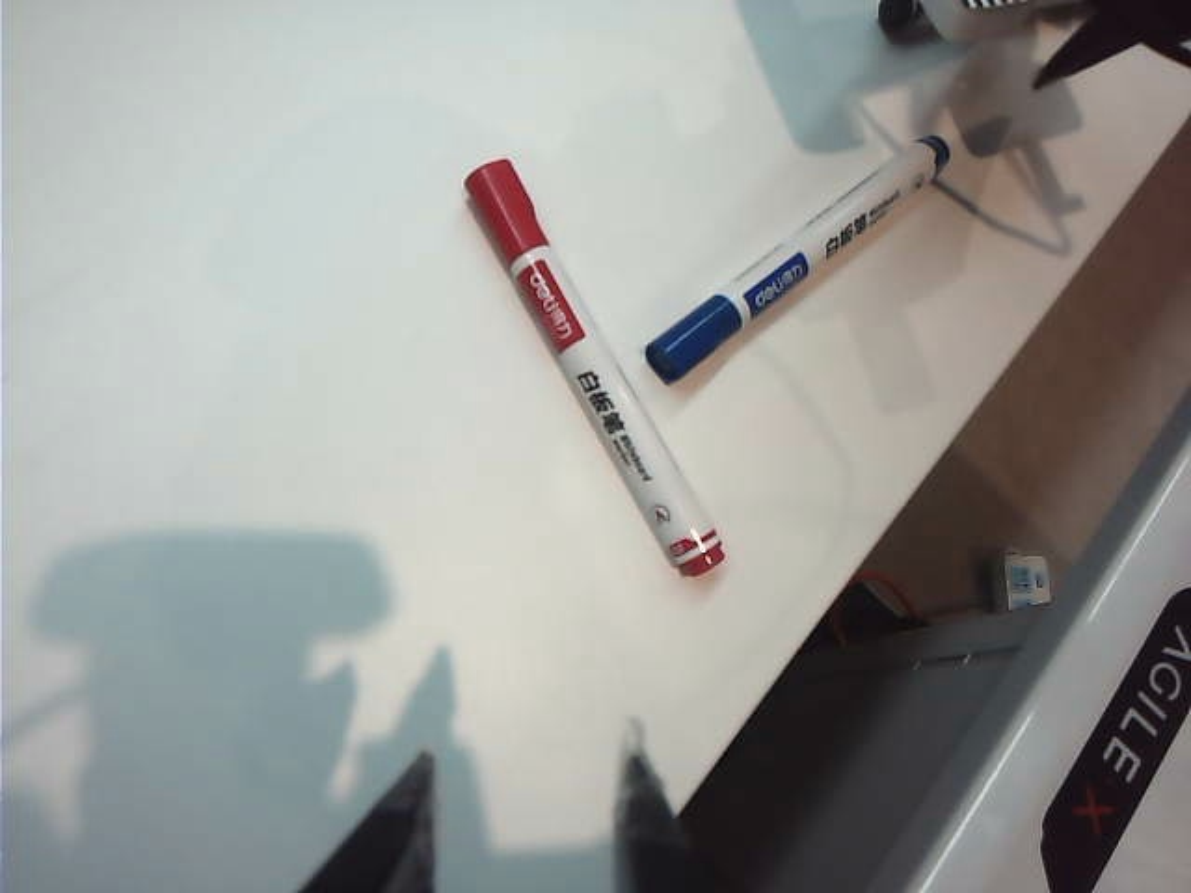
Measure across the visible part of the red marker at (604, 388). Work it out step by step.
True span: about 14.4 cm
Edges: (481, 166), (707, 572)
Span in pixels = sqrt((707 - 481)^2 + (572 - 166)^2) = 465 px
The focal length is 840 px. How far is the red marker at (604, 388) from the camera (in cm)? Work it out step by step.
Distance from the camera = focal length * true span / span in pixels = 840 * 14.4 / 465 = 26.0 cm
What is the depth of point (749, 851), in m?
0.608
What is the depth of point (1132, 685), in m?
0.300
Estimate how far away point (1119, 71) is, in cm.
36.7
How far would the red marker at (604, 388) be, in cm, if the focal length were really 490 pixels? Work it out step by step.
Distance from the camera = focal length * true span / span in pixels = 490 * 14.4 / 465 = 15.2 cm
